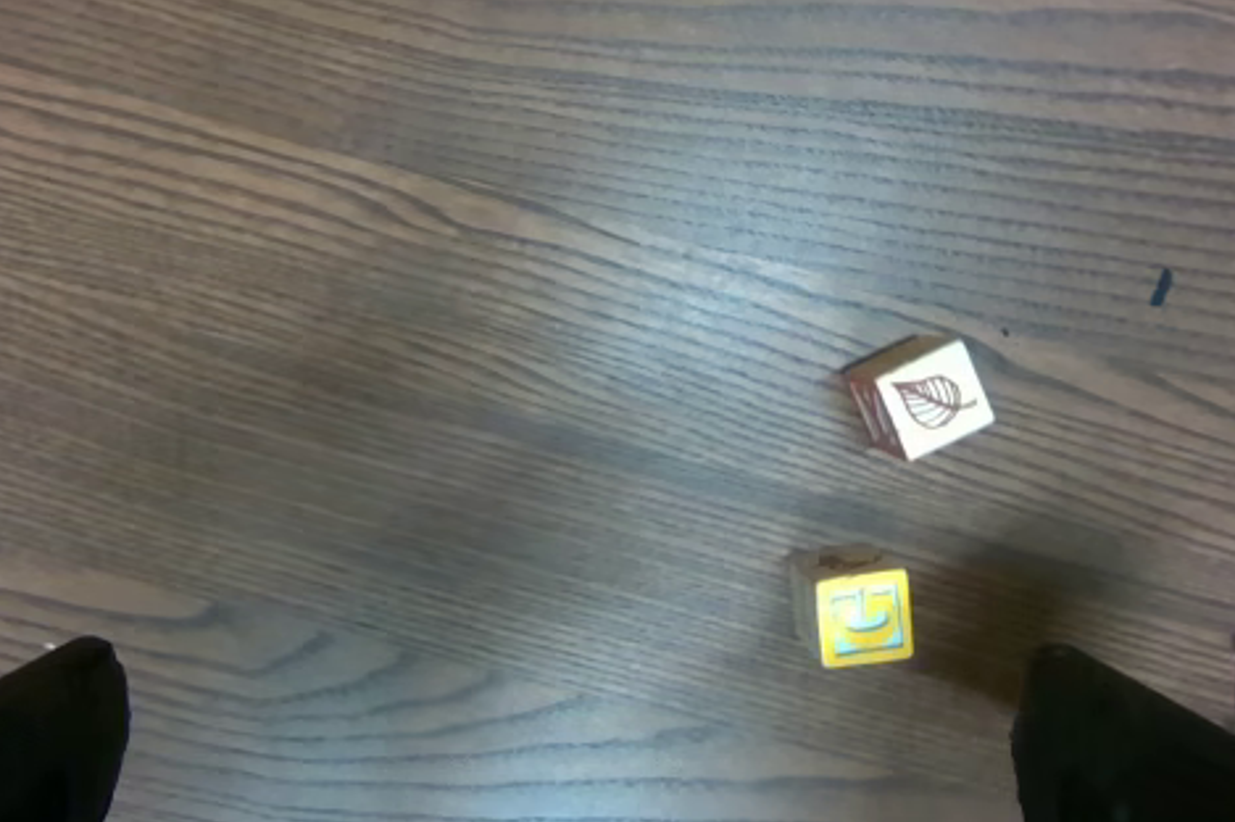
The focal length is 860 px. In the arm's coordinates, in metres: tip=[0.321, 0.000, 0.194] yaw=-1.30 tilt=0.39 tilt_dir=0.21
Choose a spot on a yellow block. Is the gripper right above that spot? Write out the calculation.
Yellow block: pixel (862, 599)
Where the gripper would land: (540, 447)
Error right in the image ≈ 0.102 m
Error up in the image ≈ -0.043 m
Image right, in the arm's axes = (cos(yaw), sin(yaw)) = (cos(-1.30), sin(-1.30)) = (0.267, -0.964)
Image up, in the arm's axes = (-sin(yaw), cos(yaw)) = (0.964, 0.267)
Move = error right × image right + error up × image up = 0.102 × (0.267, -0.964) + (-0.043) × (0.964, 0.267) = (-0.014, -0.110) m
Goal = tip + move = (0.321, 0.000) + (-0.014, -0.110) = (0.307, -0.110) m
Distance to move = √((-0.014)² + (-0.110)²) = 0.111 m
Lined up (within 0.02 m)? 0.111 ≥ 0.02, so no
